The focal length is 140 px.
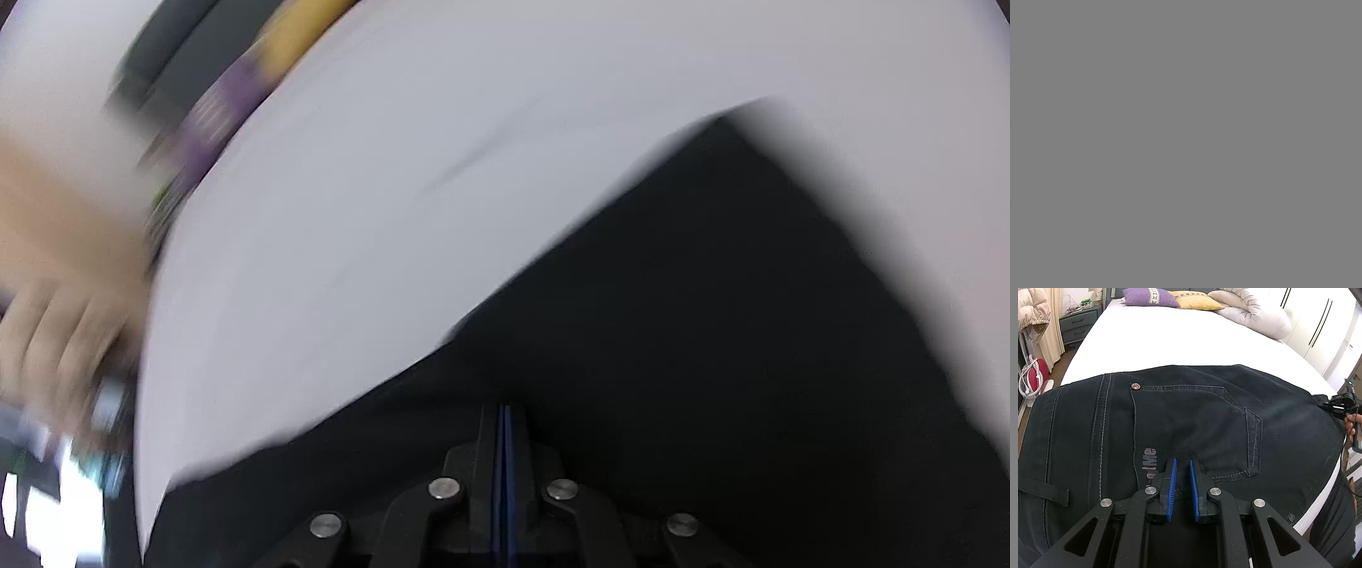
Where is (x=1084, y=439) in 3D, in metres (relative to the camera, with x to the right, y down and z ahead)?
(-0.097, 0.011, 0.107)

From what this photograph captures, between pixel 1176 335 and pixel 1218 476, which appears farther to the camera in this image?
pixel 1176 335

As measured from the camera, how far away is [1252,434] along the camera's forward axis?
17.9 cm

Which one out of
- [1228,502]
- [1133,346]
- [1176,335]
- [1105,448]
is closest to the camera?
[1228,502]

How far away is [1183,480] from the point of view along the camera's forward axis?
120 millimetres

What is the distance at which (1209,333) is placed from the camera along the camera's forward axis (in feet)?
1.599

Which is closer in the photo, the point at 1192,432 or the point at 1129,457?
the point at 1129,457

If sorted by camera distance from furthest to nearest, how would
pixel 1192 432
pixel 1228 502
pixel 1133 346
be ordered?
pixel 1133 346 > pixel 1192 432 > pixel 1228 502

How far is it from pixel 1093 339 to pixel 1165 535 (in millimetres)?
493

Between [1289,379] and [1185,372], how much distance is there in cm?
46.2

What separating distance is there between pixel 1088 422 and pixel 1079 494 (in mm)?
69

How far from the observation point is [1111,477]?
0.337 ft

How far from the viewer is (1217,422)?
17.0 cm

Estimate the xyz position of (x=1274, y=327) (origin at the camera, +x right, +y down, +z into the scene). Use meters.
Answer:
(0.698, -0.802, 0.804)

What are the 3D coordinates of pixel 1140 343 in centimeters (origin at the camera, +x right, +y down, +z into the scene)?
(-12.8, -22.2, 31.4)

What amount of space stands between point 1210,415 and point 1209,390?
0.143 ft

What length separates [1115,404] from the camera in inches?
5.42

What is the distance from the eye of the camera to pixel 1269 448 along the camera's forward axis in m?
0.175

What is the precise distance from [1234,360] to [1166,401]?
300 mm

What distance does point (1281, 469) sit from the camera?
0.161m

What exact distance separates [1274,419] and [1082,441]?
0.863ft

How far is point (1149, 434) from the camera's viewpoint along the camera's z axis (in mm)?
134

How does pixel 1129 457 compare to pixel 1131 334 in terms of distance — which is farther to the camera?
pixel 1131 334
